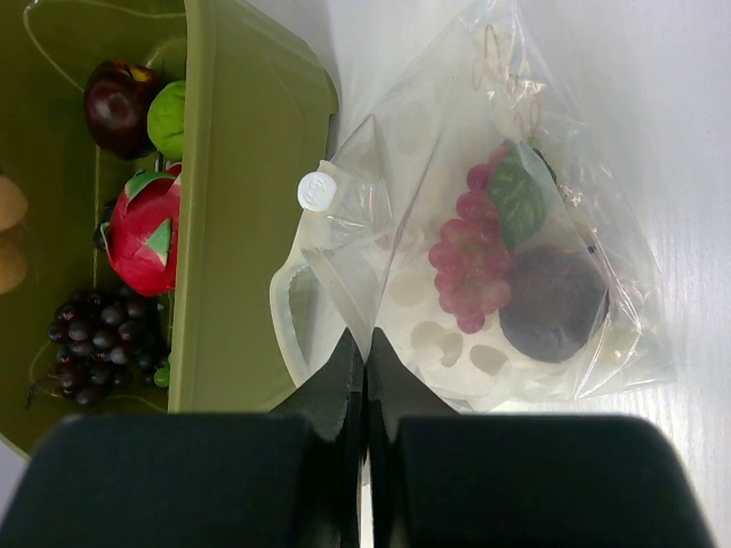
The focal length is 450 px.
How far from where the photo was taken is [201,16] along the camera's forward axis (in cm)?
21.9

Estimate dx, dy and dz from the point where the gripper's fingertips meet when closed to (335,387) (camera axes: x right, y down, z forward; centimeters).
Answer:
(-0.5, 0.3, -5.6)

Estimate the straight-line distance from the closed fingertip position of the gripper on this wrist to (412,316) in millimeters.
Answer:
204

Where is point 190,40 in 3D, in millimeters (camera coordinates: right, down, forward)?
(-90, -119, 221)

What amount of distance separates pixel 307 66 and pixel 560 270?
229 mm

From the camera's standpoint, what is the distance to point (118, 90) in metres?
0.378

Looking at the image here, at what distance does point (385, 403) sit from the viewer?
0.276 feet

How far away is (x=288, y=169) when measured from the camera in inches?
12.29

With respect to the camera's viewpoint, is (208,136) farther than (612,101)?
No

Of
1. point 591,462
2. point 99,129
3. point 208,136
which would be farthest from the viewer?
point 99,129

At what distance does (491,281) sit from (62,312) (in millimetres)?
379

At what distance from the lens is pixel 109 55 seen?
1.368 feet

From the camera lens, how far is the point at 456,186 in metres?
0.328

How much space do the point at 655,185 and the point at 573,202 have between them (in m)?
0.047

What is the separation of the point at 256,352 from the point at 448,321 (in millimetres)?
143

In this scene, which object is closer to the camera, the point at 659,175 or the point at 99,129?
the point at 659,175

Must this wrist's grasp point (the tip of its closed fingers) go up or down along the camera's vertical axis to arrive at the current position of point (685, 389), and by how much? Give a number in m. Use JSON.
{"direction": "down", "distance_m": 0.050}

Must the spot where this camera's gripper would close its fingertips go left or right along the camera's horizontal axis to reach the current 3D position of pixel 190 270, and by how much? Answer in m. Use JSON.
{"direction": "left", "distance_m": 0.097}

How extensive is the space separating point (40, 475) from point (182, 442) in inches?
0.39

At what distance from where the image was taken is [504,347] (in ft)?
1.046

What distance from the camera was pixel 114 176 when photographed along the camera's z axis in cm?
45.6

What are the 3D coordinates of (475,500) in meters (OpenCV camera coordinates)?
(0.007, 0.015, 0.031)

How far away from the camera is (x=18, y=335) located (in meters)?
0.407

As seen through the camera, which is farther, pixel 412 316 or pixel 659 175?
pixel 412 316

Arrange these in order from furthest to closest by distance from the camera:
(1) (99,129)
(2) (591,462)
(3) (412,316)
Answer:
(1) (99,129) → (3) (412,316) → (2) (591,462)

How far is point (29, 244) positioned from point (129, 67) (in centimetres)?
18.7

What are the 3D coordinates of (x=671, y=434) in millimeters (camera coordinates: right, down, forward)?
(192, 99, 283)
